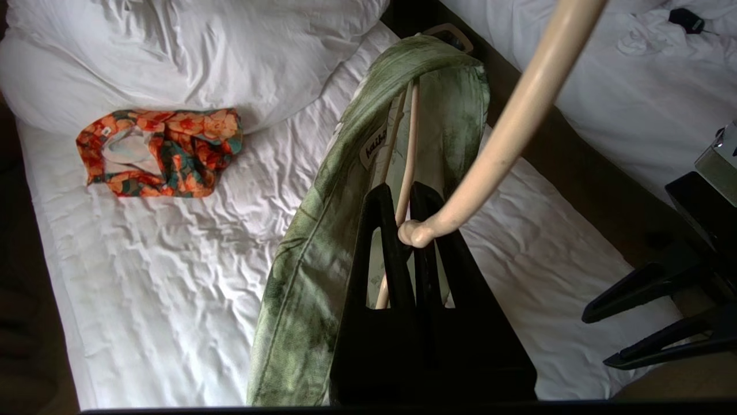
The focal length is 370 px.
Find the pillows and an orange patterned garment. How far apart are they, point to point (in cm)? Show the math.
Pillows: at (190, 51), depth ≈ 93.6 cm
Orange patterned garment: at (158, 151), depth ≈ 92.9 cm
Offset in the image plane ≈ 26.7 cm
Depth offset = 93.6 - 92.9 = 0.7 cm
Total distance = √(offset in the image plane² + depth offset²) = √(26.7² + 0.7²) = 26.7 cm
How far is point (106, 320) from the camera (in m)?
0.837
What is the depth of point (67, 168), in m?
1.074
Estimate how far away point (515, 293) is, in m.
0.807
